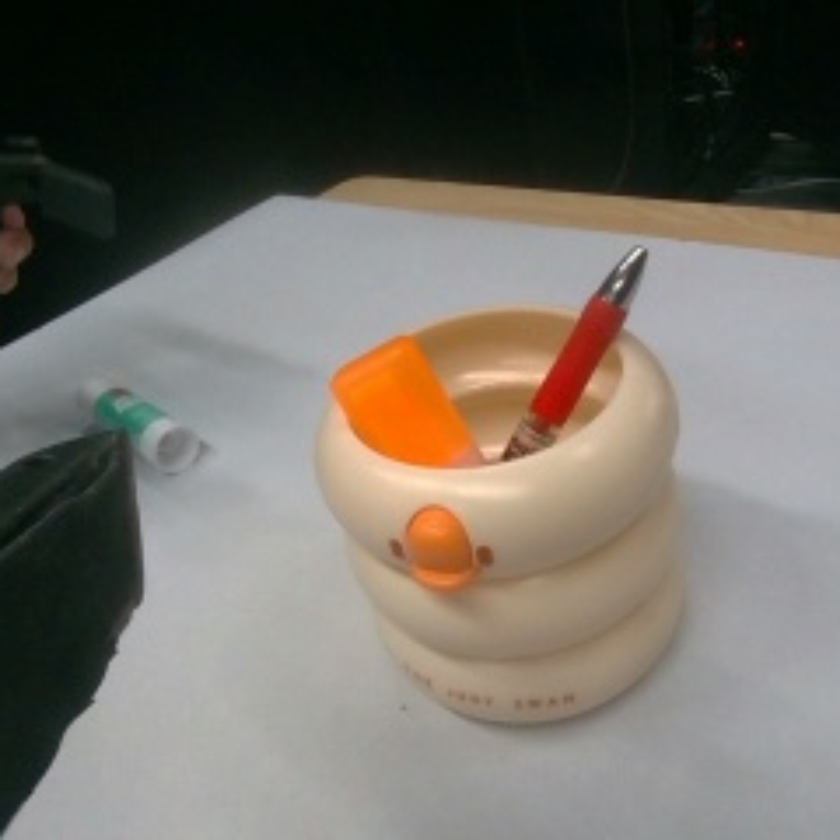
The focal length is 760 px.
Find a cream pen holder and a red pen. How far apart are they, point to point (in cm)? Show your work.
Cream pen holder: at (523, 649), depth: about 20.1 cm
Red pen: at (596, 330), depth: about 20.6 cm
Difference across the image: about 8.7 cm
Depth difference = 20.6 - 20.1 = 0.5 cm
Straight-line distance = sqrt(difference across the image^2 + depth difference^2) = sqrt(8.7^2 + 0.5^2) = 8.7 cm
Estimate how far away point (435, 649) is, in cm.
21.6
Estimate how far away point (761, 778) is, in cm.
20.6
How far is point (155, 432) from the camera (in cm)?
37.6
